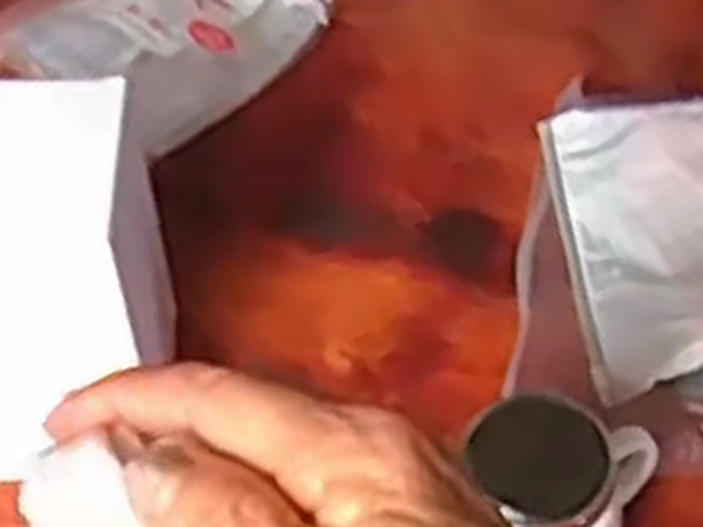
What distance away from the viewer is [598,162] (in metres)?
0.96

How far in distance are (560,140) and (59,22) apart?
33.6 cm

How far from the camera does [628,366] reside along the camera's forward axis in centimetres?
85.2

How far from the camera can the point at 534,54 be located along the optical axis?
105.7cm

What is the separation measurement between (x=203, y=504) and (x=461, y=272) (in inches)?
24.88

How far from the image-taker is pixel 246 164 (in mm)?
995

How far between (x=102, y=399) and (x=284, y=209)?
2.049 ft

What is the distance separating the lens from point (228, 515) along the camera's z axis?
12.59 inches

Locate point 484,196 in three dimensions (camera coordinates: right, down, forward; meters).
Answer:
(0.084, -0.042, 0.980)

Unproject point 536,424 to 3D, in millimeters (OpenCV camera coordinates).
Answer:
(88, 76, 741)

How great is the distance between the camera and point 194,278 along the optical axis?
947mm

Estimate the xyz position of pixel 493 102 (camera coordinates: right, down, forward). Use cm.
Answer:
(9.3, -10.7, 102.9)

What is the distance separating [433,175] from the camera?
0.99m

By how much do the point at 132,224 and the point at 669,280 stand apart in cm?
30.6

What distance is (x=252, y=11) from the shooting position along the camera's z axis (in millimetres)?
1061

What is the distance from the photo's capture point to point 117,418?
354 mm
